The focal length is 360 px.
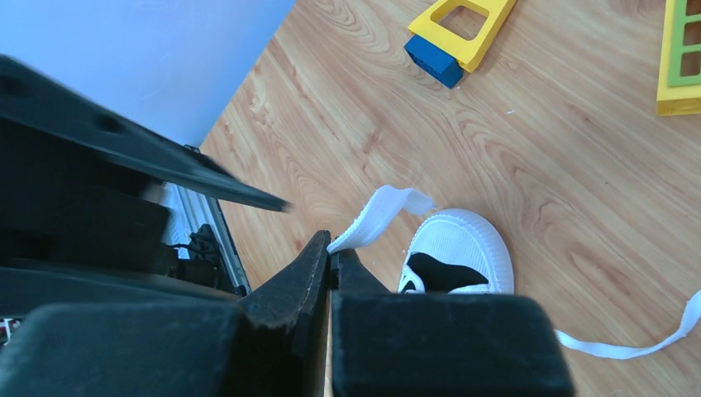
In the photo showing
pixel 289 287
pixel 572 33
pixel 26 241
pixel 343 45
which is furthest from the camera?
pixel 343 45

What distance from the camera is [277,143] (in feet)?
1.823

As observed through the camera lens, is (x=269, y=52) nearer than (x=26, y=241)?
No

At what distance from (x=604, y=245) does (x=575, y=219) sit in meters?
0.028

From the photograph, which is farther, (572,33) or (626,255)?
(572,33)

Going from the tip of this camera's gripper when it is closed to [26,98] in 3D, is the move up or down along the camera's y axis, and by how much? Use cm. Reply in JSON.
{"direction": "up", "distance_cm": 5.5}

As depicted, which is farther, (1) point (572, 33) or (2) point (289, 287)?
(1) point (572, 33)

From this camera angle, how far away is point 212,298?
15.8cm

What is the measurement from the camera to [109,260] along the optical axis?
175 millimetres

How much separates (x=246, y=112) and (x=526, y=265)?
0.506m

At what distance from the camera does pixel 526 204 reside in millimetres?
315

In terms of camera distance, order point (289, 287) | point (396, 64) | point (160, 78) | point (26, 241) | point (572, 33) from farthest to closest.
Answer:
point (160, 78), point (396, 64), point (572, 33), point (26, 241), point (289, 287)

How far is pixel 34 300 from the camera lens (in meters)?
0.133

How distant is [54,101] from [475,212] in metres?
0.319

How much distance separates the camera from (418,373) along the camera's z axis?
30 millimetres

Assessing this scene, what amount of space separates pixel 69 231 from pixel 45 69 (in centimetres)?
54.4

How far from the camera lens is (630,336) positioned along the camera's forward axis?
0.839 ft

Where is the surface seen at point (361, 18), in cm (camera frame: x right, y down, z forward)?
(2.0, -24.6, 48.9)

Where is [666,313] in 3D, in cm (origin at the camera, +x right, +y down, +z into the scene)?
(22.4, 8.2, 24.6)

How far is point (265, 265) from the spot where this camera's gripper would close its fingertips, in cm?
39.6

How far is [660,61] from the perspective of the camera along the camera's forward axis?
0.814 ft

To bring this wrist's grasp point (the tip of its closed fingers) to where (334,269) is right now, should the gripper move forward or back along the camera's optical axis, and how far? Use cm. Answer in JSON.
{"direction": "back", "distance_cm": 4.2}

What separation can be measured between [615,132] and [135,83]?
2.244 feet

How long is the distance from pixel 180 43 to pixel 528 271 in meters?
0.618

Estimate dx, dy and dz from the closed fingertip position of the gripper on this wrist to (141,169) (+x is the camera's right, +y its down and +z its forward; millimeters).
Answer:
(-82, -30, 1)

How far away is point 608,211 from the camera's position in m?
0.277

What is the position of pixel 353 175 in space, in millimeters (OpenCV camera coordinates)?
(8, -26, 446)
